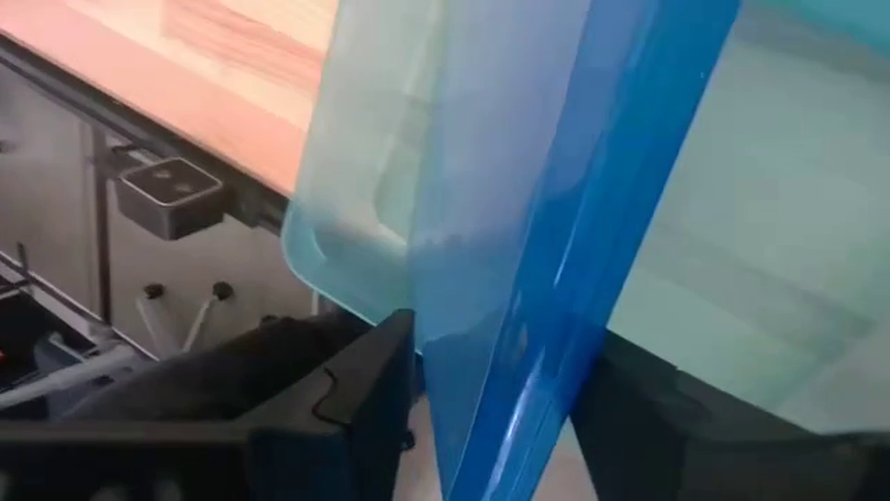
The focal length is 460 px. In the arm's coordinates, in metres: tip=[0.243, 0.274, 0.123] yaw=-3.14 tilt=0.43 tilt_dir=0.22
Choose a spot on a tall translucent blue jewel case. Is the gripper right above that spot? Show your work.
Tall translucent blue jewel case: at (556, 237)
Where the gripper would land: (577, 178)
Error right in the picture ≈ 0.017 m, ignoring height (the point only appears left of the landing spot because of the viewpoint)
Error up in the picture ≈ 0.035 m, ignoring height (the point only appears below the landing spot because of the viewpoint)
Picture right, in the arm's axes = (cos(yaw), sin(yaw)) = (cos(-3.14), sin(-3.14)) = (-1.000, -0.002)
Picture up, in the arm's axes = (-sin(yaw), cos(yaw)) = (0.002, -1.000)
Move = error right * picture right + error up * picture up = 0.017 * (-1.000, -0.002) + 0.035 * (0.002, -1.000) = (-0.017, -0.035) m
New position = tip + move = (0.243, 0.274) + (-0.017, -0.035) = (0.226, 0.239) m
Distance to move = sqrt((-0.017)^2 + (-0.035)^2) = 0.039 m
Lined up (within 0.02 m)? 0.039 >= 0.02, so no
